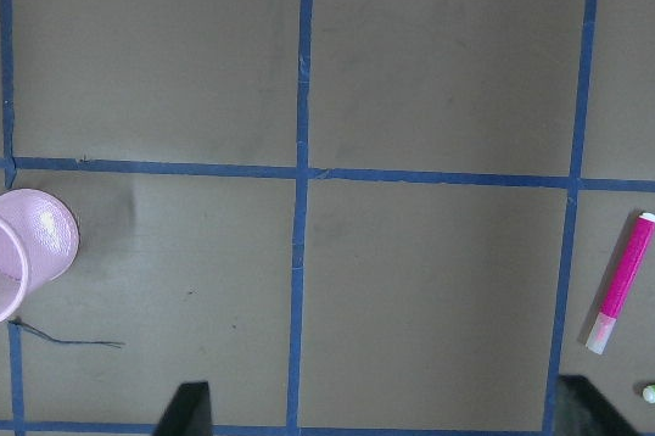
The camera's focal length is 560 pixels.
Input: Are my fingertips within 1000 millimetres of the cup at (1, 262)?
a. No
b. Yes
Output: b.
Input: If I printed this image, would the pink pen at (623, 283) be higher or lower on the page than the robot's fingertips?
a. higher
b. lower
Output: a.
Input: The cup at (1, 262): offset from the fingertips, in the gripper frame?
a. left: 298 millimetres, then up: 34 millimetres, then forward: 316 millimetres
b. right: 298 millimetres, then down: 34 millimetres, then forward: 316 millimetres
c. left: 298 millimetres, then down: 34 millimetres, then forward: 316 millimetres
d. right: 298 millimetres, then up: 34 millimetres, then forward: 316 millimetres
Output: c.
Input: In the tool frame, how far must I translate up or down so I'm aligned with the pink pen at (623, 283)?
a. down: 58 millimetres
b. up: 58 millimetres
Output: a.
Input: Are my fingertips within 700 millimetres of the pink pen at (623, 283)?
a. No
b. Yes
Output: b.
